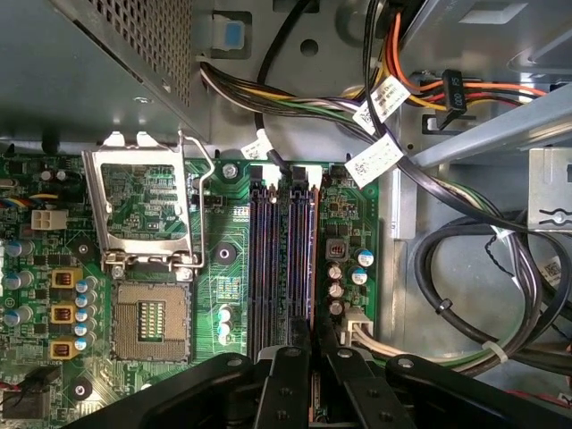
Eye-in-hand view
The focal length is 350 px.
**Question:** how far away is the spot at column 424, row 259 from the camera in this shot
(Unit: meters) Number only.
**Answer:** 0.194

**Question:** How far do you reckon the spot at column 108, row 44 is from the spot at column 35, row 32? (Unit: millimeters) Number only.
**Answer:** 15

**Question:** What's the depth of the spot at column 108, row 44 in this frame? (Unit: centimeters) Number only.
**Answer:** 8.4

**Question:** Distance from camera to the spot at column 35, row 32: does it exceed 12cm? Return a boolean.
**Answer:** False

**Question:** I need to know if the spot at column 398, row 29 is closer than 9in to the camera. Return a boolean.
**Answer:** True

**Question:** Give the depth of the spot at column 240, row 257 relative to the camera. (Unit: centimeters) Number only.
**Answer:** 18.7

